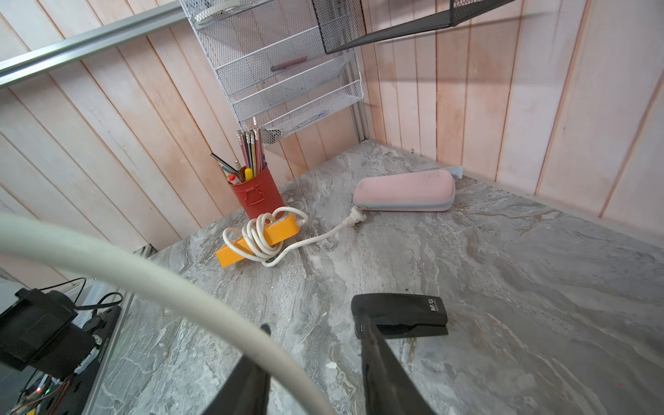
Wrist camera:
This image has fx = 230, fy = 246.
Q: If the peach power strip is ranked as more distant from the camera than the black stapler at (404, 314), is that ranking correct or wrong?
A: correct
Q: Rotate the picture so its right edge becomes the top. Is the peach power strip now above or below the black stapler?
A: below
